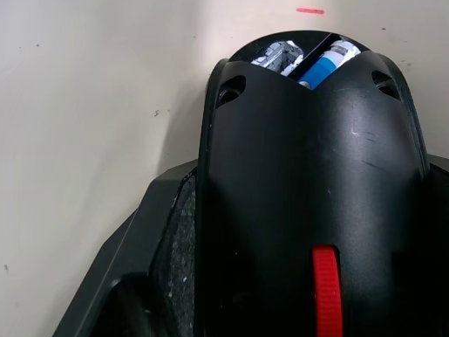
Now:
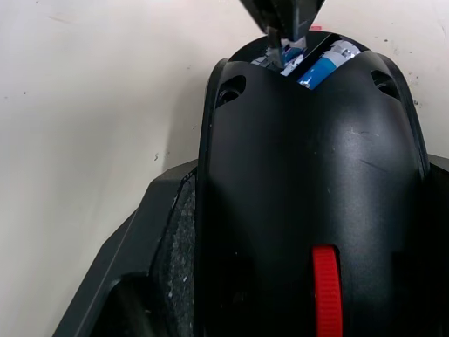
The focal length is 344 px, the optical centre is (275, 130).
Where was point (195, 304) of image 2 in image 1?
on the gripper
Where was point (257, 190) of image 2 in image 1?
moved
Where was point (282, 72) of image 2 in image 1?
on the gripper
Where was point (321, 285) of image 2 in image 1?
on the gripper
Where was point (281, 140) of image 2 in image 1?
moved
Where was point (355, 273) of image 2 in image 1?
on the gripper
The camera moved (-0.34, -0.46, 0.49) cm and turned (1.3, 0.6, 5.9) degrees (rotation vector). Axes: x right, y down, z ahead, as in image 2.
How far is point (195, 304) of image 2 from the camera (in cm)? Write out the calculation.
Match in image 1: it moves with the camera, so can't triangulate
Estimated depth ≈ 7.2 cm
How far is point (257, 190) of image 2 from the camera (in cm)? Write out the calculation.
Match in image 1: it moved, so can't triangulate
Estimated depth ≈ 8.1 cm
